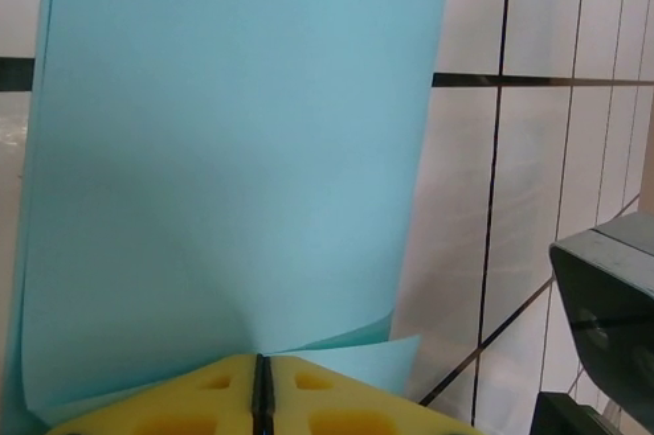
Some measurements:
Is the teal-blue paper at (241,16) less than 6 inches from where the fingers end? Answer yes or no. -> yes
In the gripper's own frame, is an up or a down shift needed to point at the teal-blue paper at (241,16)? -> up
